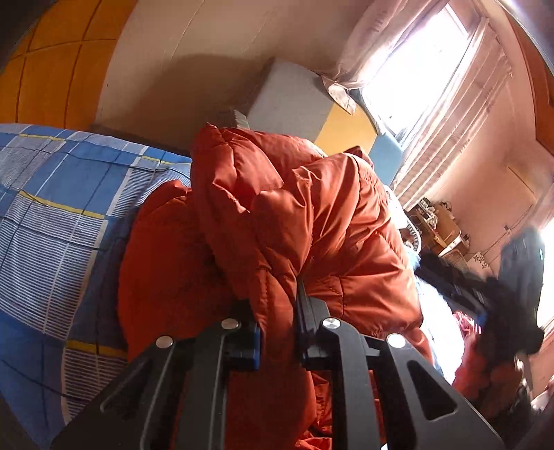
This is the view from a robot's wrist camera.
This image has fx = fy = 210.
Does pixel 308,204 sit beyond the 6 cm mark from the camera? Yes
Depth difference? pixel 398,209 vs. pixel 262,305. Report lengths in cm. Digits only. 101.6
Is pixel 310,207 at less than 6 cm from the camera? No
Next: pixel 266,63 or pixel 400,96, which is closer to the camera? pixel 266,63
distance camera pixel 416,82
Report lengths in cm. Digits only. 103.2
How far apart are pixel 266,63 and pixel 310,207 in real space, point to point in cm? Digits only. 107.9
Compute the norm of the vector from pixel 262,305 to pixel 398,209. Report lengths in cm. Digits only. 125.6
